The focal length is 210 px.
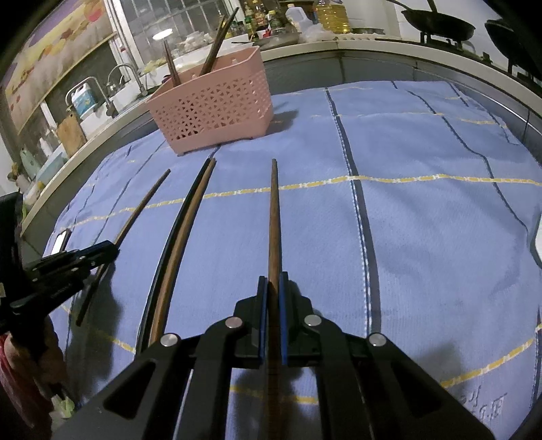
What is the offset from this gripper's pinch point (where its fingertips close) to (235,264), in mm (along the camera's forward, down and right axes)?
(16, -13, -27)

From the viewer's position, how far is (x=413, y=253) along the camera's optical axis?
0.365 ft

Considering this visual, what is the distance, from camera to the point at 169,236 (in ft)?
0.587

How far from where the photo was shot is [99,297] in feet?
0.514

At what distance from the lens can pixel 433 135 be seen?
174 millimetres

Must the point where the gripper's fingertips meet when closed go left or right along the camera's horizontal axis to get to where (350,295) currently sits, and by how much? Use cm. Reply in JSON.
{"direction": "right", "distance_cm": 4.3}

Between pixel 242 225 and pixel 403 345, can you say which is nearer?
pixel 403 345

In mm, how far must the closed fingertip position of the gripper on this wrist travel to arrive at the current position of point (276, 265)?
15

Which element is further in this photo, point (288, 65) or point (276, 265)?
point (288, 65)

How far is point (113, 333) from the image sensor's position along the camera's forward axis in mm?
129

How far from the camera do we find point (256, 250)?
0.147 meters

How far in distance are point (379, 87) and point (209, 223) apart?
0.424m

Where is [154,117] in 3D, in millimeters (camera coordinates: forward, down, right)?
(232, -163, -169)

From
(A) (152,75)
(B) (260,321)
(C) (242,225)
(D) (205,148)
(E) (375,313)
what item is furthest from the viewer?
(A) (152,75)

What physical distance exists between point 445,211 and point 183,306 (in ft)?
0.687

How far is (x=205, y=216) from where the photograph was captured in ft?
0.601

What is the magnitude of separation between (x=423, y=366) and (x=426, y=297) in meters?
0.041

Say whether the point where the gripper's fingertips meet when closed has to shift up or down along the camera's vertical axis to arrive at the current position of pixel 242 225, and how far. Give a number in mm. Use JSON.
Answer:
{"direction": "up", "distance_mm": 41}

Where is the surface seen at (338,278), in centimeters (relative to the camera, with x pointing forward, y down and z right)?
(11.8, 2.8, 3.9)

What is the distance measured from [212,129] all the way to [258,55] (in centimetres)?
12.2

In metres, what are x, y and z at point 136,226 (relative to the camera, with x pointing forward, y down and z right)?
(0.205, -0.006, -0.159)

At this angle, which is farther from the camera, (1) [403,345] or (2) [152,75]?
(2) [152,75]

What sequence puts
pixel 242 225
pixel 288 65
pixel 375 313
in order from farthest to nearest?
pixel 288 65, pixel 242 225, pixel 375 313

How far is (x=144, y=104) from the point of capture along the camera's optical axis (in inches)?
20.42

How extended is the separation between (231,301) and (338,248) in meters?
0.078

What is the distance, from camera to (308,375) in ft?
0.298

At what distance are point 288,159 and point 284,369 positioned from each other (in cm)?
18.2
